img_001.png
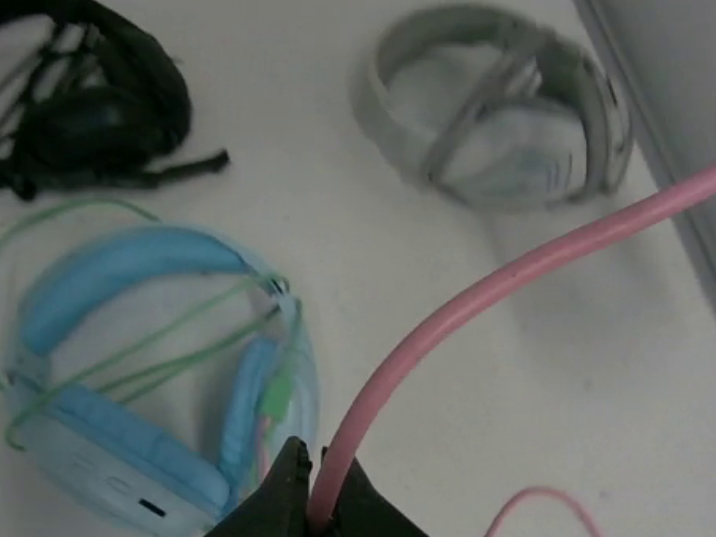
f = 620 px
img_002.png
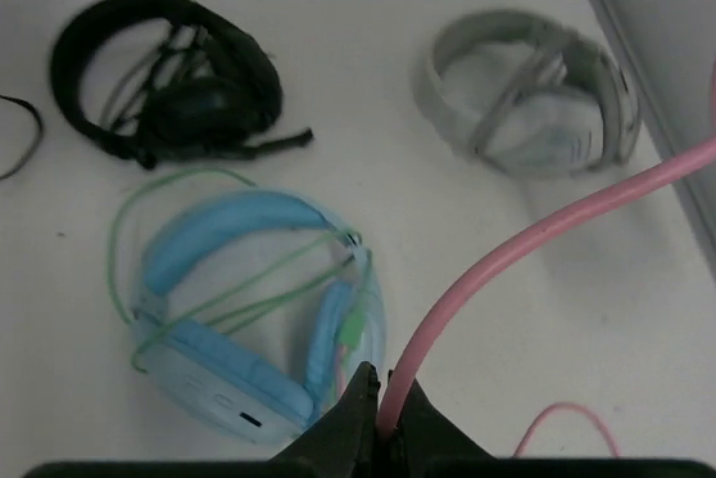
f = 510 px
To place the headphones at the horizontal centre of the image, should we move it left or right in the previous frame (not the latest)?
left
